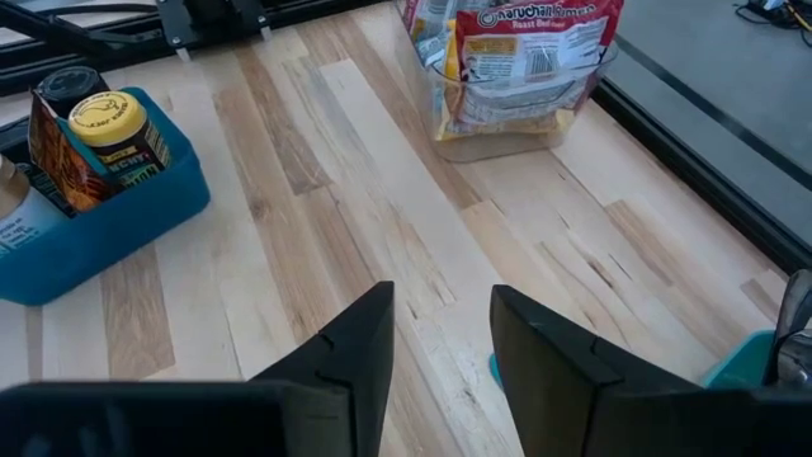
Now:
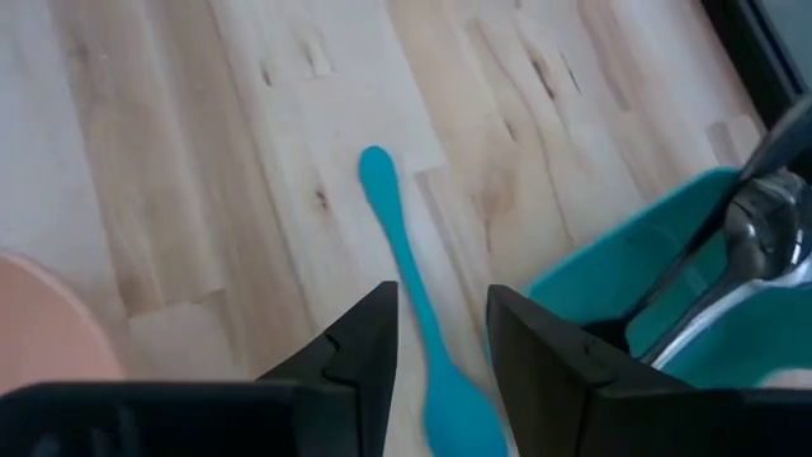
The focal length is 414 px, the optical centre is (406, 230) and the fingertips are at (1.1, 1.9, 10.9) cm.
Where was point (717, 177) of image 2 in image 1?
[763, 335]
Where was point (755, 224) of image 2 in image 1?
[805, 369]
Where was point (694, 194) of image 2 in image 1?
[751, 350]
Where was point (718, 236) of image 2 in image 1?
[782, 381]
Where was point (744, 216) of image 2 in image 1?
[794, 363]
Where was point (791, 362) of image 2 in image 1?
out of view
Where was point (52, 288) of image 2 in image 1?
out of view
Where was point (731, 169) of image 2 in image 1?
[771, 328]
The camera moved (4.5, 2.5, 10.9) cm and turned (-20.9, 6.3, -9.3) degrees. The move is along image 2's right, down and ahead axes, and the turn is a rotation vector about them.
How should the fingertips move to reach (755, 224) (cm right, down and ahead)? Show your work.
Same point in image 1: (805, 369)
Lens distortion: small
With the camera's turn undone = (805, 369) rotated by (20.9, -6.3, 9.3) degrees = (691, 258)
Shift in x = 691 - 755 = -64 px
Pixels from centre = 691 - 406 = 285 px
Depth = (focal length * move right - pixels from centre * move ahead) / shift = (414 * 4.5 - 285 * 10.9) / (-64) = (1863 - 3106.5) / (-64) = -1243.5 / (-64) = 19.4 cm
Right of the camera ≈ 16.6 cm
Down from the camera ≈ -0.3 cm
From the fingertips = (right, down, depth) - fingertips = (16.6, -0.3, 19.4) - (1.1, 1.9, 10.9) = (15.5, -2.2, 8.5) cm
If I closed now, would that point be between the fingertips? no
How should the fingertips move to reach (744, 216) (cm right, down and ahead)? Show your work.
Same point in image 1: (794, 363)
Lens distortion: small
With the camera's turn undone = (794, 363) rotated by (20.9, -6.3, 9.3) degrees = (684, 252)
Shift in x = 684 - 744 = -60 px
Pixels from centre = 684 - 406 = 278 px
Depth = (focal length * move right - pixels from centre * move ahead) / shift = (414 * 4.5 - 278 * 10.9) / (-60) = (1863 - 3030.2) / (-60) = -1167.2 / (-60) = 19.5 cm
Right of the camera ≈ 16.1 cm
Down from the camera ≈ -0.7 cm
From the fingertips = (right, down, depth) - fingertips = (16.1, -0.7, 19.5) - (1.1, 1.9, 10.9) = (15.0, -2.6, 8.6) cm
If I closed now, would that point be between the fingertips? no
